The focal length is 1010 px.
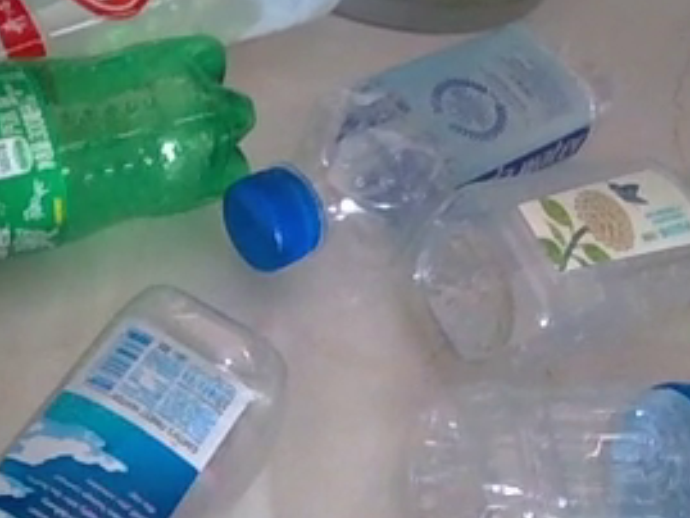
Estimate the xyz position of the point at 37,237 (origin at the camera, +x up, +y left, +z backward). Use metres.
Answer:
(0.007, 0.092, -0.303)

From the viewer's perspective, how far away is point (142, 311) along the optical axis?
0.912 ft

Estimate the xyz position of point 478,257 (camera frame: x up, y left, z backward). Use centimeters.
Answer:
(0.1, -4.3, -32.5)

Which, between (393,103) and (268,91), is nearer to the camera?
(393,103)

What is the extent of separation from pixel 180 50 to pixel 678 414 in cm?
19.1

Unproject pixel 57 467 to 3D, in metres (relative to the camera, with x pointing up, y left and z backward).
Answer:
(-0.048, 0.067, -0.239)

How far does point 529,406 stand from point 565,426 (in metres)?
0.011

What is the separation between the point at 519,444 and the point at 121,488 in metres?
0.103

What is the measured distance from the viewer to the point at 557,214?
0.324 meters

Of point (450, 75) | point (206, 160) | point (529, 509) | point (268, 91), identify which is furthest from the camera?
point (268, 91)

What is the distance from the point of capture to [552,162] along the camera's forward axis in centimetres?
38.1

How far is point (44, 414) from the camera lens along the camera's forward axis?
251 mm

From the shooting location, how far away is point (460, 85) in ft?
1.178

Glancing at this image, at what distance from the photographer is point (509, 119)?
357 millimetres

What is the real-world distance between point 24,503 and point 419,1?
0.292 metres

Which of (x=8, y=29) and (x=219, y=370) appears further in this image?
(x=8, y=29)

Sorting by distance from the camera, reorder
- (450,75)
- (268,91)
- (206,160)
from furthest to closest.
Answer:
(268,91)
(450,75)
(206,160)

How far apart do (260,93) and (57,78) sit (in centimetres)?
11.9

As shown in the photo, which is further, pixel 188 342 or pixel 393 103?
pixel 393 103

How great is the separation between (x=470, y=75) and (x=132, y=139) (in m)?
0.128

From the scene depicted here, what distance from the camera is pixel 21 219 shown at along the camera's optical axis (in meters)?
0.295

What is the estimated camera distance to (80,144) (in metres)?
0.299

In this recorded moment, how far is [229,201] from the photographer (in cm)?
33.2
